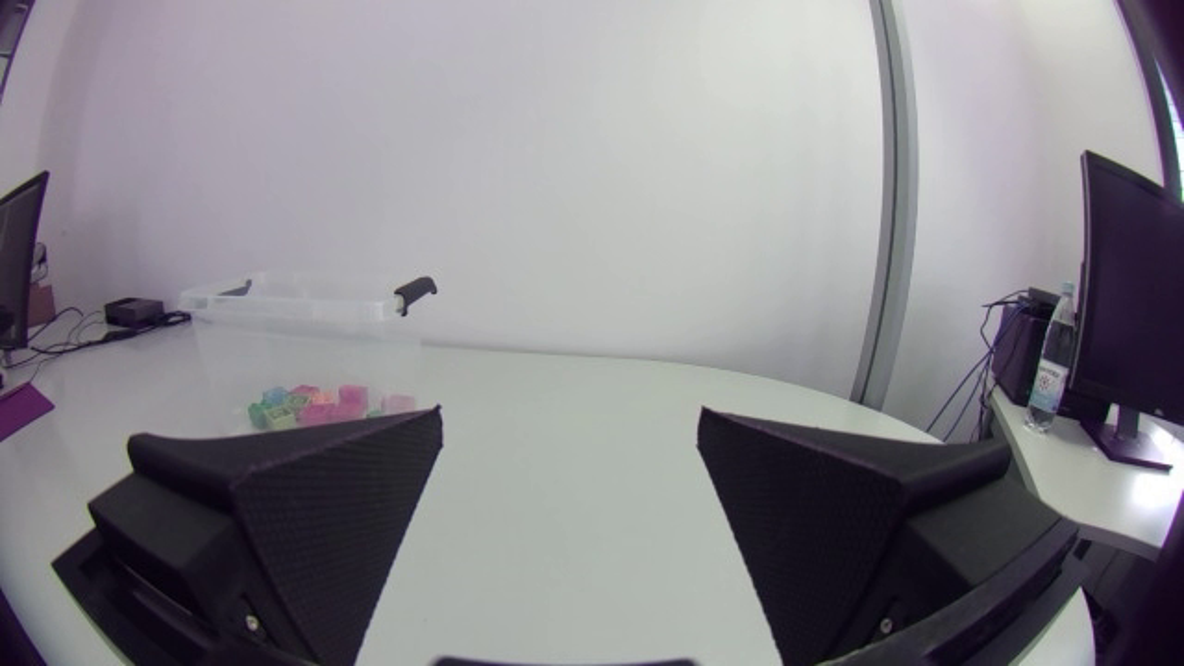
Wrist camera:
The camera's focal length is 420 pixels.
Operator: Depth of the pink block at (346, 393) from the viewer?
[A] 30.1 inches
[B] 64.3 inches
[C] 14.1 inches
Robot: C
